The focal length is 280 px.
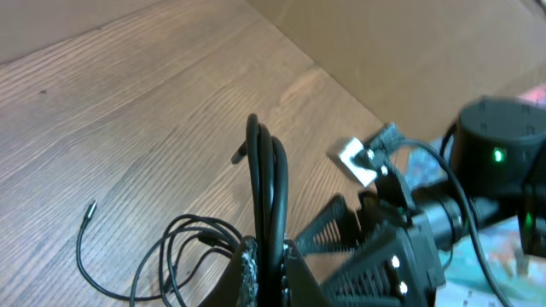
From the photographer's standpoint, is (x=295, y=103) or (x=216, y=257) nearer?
(x=216, y=257)

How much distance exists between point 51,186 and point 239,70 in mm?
456

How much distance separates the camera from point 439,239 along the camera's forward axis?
23.5cm

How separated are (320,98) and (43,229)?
67.0cm

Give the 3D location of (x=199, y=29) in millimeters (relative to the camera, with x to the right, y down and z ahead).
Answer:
(-188, -313, 694)

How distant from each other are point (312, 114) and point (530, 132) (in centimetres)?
56.8

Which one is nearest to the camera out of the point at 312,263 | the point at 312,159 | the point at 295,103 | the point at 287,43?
the point at 312,263

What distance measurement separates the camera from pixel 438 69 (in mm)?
721

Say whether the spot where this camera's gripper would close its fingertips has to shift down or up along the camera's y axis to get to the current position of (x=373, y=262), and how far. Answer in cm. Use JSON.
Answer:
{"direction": "down", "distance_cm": 4.3}

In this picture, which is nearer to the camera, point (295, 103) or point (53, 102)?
point (53, 102)

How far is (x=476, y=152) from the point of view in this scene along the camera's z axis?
21.1 cm

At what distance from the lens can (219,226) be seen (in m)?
0.486

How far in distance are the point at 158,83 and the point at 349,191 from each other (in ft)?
1.645

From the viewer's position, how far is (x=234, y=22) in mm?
771

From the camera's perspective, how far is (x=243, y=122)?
625 millimetres

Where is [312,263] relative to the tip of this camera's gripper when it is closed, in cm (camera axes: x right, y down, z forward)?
(7.7, 18.4, 45.2)

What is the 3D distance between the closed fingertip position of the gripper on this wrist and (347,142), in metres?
0.160

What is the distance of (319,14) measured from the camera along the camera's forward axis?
77.7 centimetres

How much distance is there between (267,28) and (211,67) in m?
0.281

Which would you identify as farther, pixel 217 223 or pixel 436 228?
pixel 217 223

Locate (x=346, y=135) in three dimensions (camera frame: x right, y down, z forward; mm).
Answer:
(205, -53, 781)

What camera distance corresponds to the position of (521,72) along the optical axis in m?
0.642

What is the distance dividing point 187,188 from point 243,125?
0.649 ft

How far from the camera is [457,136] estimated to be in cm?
22.1

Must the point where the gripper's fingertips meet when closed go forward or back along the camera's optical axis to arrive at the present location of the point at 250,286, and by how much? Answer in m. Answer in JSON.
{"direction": "back", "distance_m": 0.031}

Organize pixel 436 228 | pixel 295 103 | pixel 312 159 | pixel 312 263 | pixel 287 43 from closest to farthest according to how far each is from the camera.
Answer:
pixel 436 228 → pixel 312 263 → pixel 312 159 → pixel 295 103 → pixel 287 43

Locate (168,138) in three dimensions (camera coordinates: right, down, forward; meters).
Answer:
(-0.199, -0.029, 0.522)
